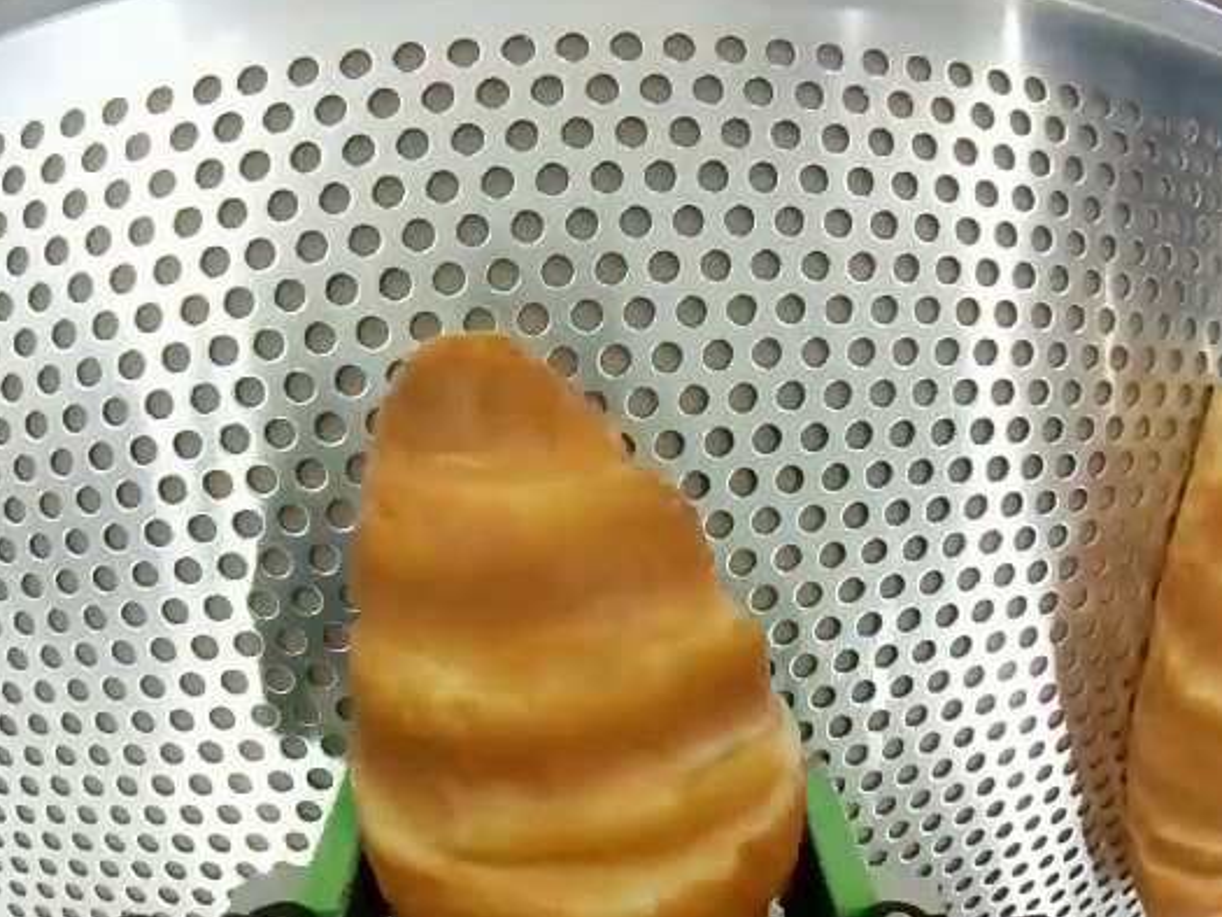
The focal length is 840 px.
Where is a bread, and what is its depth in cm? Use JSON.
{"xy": [576, 755], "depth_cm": 9.3}
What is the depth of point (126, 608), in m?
0.131
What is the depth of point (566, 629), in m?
0.094
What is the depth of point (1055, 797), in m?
0.169
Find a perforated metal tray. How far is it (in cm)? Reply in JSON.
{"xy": [906, 266], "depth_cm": 12.7}
